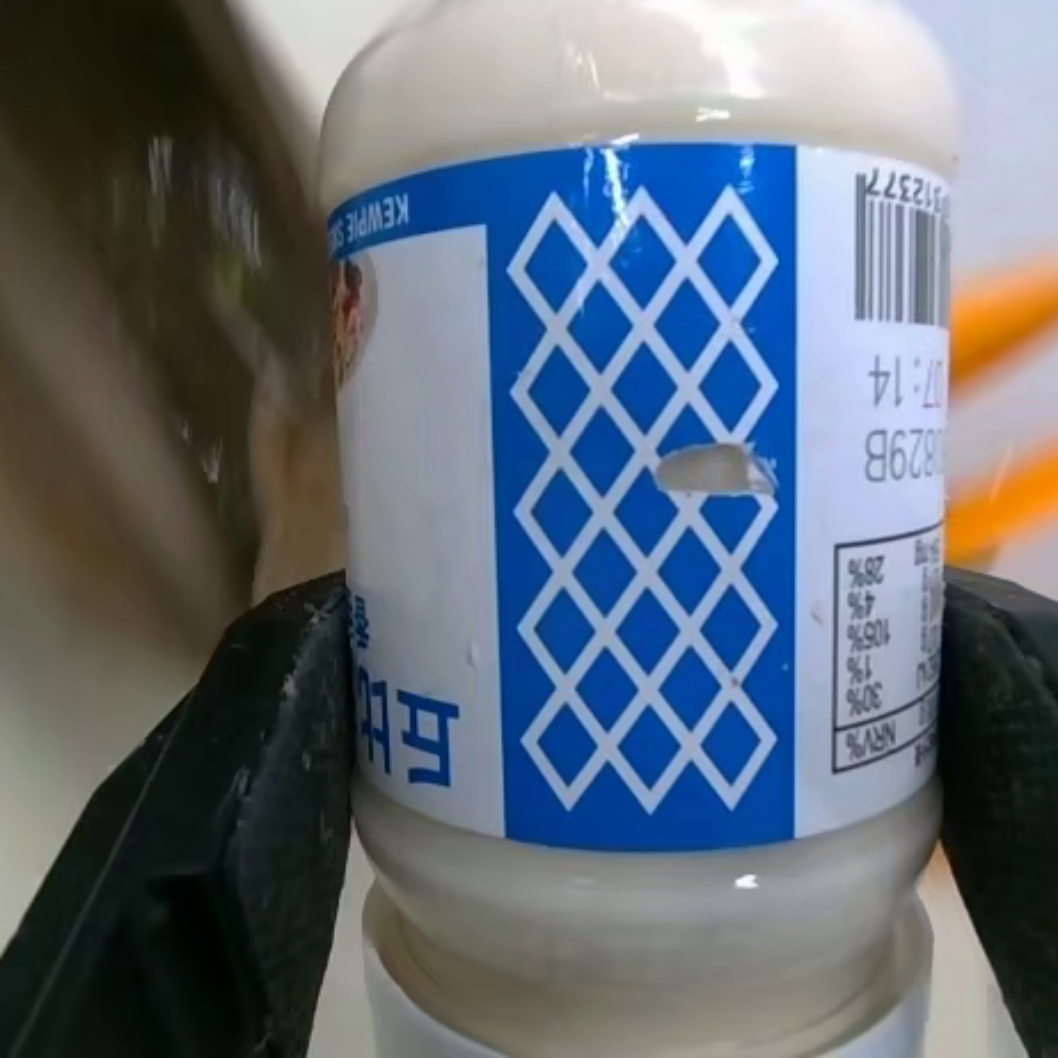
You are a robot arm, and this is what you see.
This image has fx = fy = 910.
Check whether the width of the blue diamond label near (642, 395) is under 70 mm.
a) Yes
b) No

a

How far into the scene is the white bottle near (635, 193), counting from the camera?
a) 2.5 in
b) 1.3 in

a

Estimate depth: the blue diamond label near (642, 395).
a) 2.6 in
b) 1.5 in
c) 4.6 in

a

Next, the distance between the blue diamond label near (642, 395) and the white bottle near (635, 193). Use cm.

1.4 cm

